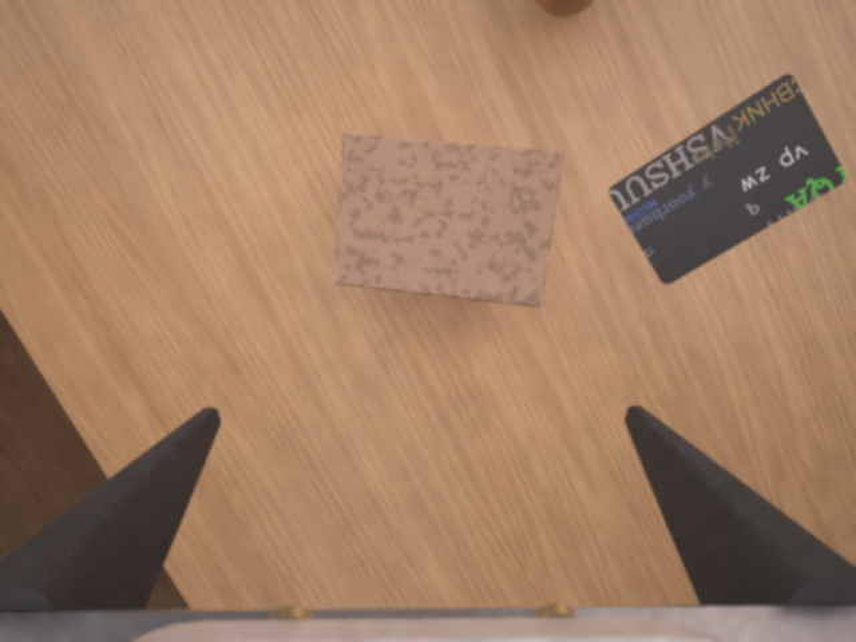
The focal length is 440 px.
Operator: What distance along the pointing axis separates the jaws from the box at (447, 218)? Reply in plain English.
Robot: 0.052 m in the pointing direction.
Operator: What distance along the pointing axis separates the jaws from the surface at (264, 459)? Reply in plain English.
Robot: 0.091 m in the pointing direction.
Operator: What distance along the pointing axis separates the jaws from the card? Reply in plain English.
Robot: 0.111 m in the pointing direction.
